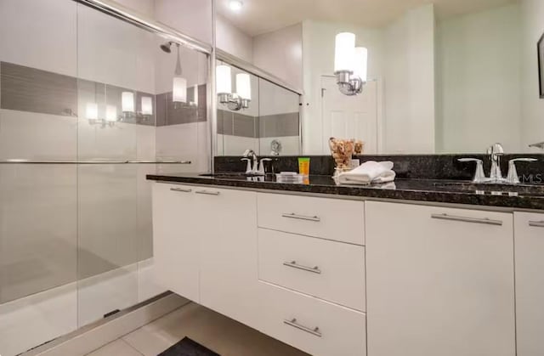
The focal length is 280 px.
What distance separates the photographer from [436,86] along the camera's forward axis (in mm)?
1326

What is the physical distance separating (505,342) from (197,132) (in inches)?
85.7

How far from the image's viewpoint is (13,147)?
1829 millimetres

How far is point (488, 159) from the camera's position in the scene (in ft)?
3.91

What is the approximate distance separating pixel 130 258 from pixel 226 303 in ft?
4.85

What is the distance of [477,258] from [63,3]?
9.31ft

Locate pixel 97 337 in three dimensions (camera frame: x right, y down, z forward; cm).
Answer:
(-94, 86, 152)

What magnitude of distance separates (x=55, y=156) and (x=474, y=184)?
2563 millimetres

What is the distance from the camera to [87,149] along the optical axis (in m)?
2.18

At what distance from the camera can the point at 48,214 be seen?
202 centimetres

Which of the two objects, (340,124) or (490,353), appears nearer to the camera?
(490,353)

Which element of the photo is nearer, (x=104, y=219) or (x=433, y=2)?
(x=433, y=2)

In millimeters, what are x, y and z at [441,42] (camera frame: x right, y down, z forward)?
(796, -635, 1319)

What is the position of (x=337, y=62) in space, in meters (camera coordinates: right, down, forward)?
(0.37, -0.65, 1.59)

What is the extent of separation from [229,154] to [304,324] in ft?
4.79

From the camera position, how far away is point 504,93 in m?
1.20

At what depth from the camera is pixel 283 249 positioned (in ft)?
3.63

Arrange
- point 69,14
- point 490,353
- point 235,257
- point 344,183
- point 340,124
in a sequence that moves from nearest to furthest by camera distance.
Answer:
point 490,353
point 344,183
point 235,257
point 340,124
point 69,14

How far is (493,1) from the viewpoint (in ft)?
3.97

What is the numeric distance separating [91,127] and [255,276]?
1.86m

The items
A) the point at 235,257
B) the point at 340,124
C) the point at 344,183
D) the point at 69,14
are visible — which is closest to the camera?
the point at 344,183

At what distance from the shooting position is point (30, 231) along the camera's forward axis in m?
1.93

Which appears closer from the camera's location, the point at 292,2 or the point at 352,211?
the point at 352,211
